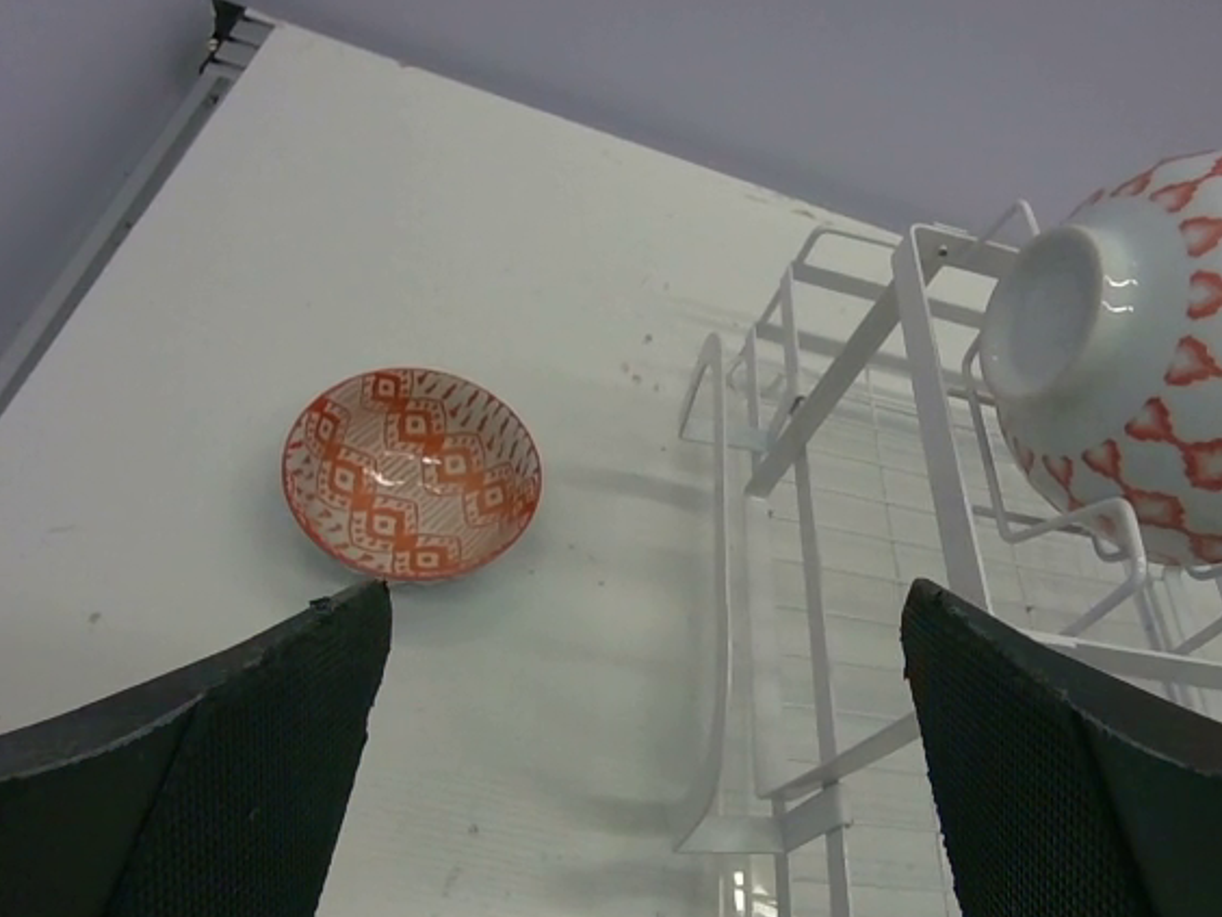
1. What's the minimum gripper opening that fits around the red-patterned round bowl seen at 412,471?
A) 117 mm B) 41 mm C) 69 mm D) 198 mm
A
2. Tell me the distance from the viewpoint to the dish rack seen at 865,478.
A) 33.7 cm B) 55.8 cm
B
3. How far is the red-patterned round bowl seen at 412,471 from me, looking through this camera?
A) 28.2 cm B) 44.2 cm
B
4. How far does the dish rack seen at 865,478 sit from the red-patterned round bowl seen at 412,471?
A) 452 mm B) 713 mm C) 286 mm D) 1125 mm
C
